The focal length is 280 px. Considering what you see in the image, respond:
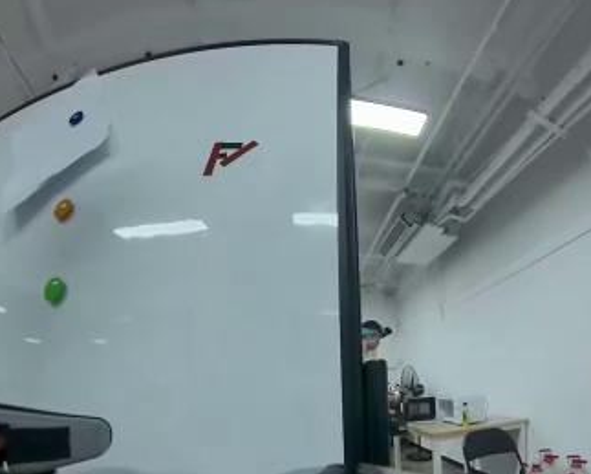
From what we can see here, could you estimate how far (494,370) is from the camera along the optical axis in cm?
217.2

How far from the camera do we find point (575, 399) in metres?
1.158

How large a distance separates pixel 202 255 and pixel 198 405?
150 millimetres

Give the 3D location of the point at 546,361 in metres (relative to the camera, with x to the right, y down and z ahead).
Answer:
(2.100, 0.904, 1.576)

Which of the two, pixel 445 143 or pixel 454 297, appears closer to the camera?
pixel 445 143

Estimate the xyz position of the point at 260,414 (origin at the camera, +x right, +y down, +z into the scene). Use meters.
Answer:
(-0.036, 0.150, 0.208)

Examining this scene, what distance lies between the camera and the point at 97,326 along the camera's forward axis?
266 millimetres

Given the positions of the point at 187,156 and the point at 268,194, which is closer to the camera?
the point at 268,194

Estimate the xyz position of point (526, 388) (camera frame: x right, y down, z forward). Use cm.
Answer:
(207.2, 123.9, 168.6)

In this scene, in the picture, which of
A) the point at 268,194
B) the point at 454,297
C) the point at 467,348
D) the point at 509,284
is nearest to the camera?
the point at 268,194

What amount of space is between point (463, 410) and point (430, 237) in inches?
86.96

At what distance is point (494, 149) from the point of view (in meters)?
2.521

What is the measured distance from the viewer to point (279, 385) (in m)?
0.220

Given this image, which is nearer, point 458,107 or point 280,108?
point 280,108

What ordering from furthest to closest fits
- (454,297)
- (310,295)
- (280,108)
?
(454,297)
(280,108)
(310,295)

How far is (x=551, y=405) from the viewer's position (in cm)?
135.2

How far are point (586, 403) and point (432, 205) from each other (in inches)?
102.71

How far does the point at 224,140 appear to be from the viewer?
385 millimetres

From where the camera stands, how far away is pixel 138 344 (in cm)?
25.1

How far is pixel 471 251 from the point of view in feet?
10.329

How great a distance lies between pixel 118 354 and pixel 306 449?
210 millimetres

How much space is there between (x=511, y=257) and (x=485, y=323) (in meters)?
0.802

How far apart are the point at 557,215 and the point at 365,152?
1.952m
